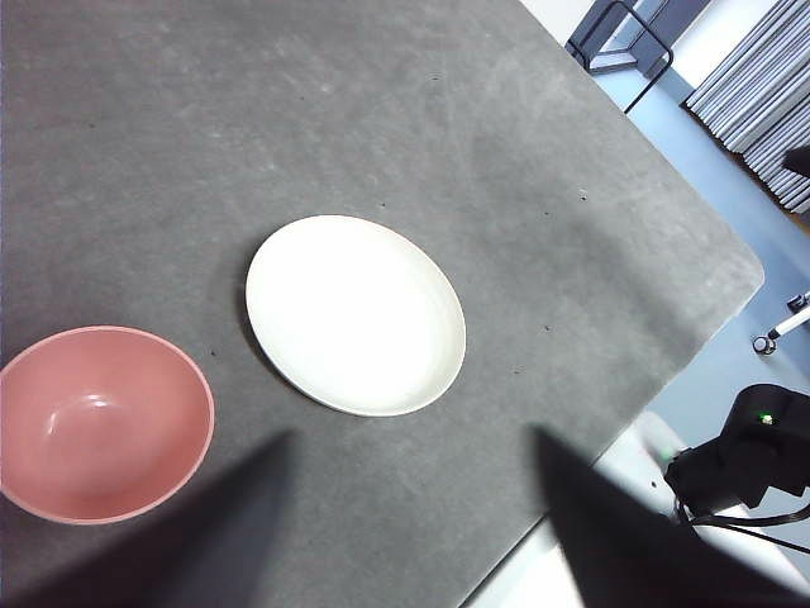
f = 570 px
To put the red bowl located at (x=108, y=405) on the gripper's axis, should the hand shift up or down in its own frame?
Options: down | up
down
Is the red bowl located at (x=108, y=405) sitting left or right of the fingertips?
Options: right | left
left
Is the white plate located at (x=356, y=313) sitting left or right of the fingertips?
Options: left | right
left
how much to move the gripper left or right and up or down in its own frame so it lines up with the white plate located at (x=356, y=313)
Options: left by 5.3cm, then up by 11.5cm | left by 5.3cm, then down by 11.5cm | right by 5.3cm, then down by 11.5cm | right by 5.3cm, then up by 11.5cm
left by 5.3cm, then down by 11.5cm
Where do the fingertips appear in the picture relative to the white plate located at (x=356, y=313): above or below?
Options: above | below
below
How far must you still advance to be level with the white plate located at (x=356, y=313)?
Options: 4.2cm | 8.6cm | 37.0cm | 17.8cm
37.0cm
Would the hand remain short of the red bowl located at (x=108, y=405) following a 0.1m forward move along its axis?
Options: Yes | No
Yes
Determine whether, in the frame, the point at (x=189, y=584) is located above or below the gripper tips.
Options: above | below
below
